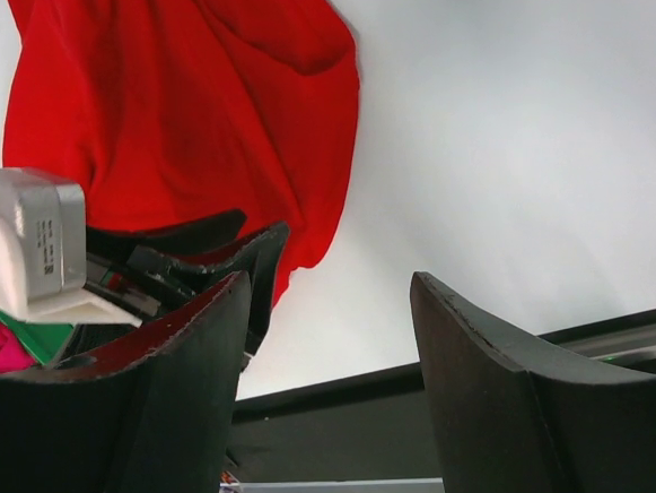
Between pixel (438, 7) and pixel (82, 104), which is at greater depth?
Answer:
pixel (82, 104)
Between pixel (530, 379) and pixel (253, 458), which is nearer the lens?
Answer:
pixel (530, 379)
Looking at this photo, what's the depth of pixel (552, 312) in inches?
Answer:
12.5
